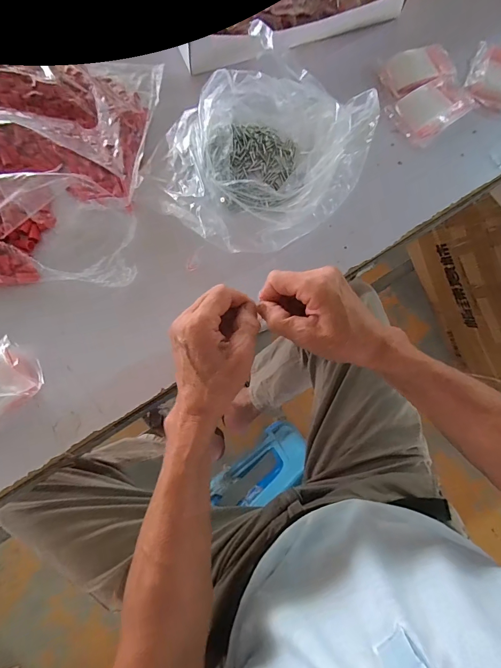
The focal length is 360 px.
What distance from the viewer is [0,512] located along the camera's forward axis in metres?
0.499

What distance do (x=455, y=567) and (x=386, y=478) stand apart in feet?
0.601

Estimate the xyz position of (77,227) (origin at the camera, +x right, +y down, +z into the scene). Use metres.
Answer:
(-0.210, -0.130, 0.432)

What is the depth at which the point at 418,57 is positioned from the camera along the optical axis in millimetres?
512

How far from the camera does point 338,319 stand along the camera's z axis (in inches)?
11.93

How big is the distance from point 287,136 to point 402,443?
17.90 inches

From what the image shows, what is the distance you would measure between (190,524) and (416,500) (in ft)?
0.990

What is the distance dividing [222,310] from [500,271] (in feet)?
2.690

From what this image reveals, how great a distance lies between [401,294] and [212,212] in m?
0.987

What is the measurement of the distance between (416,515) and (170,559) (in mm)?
271

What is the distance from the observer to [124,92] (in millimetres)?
478

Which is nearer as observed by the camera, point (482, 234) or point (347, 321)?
point (347, 321)

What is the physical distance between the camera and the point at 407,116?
0.490 meters

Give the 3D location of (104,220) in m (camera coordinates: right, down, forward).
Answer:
(-0.178, -0.138, 0.434)

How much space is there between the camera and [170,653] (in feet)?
0.924

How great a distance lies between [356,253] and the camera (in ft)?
1.466

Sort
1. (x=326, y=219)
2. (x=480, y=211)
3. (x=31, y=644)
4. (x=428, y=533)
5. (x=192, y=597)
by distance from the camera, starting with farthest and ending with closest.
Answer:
(x=31, y=644) → (x=480, y=211) → (x=326, y=219) → (x=428, y=533) → (x=192, y=597)

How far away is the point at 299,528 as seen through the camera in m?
0.385

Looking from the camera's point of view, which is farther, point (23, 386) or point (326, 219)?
point (326, 219)

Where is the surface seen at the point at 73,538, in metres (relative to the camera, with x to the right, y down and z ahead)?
(-0.235, 0.272, 0.472)

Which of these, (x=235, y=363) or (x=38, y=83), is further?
(x=38, y=83)

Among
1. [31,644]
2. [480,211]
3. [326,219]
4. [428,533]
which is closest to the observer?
[428,533]

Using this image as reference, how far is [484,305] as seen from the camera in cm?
93.7
